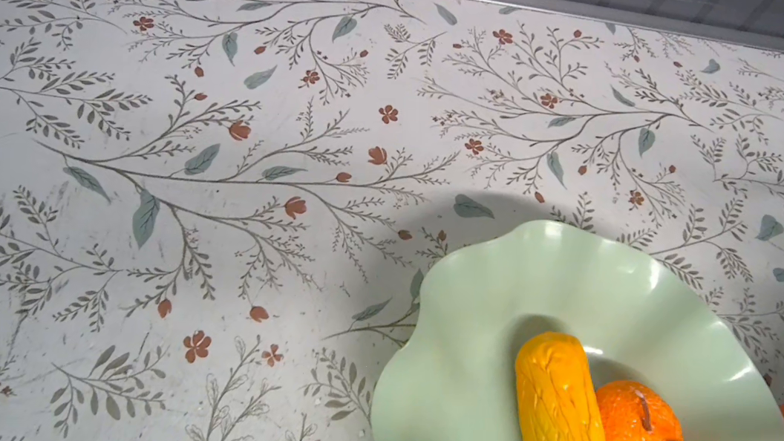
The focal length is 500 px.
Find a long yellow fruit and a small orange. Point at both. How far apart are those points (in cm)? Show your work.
Long yellow fruit: pixel (562, 432), depth: about 28.0 cm
Small orange: pixel (641, 422), depth: about 28.2 cm
Difference across the image: about 4.6 cm
Depth difference = 28.2 - 28.0 = 0.2 cm
Straight-line distance = sqrt(difference across the image^2 + depth difference^2) = sqrt(4.6^2 + 0.2^2) = 4.6 cm
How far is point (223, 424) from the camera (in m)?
0.29
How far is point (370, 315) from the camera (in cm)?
32.8
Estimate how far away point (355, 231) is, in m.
0.35
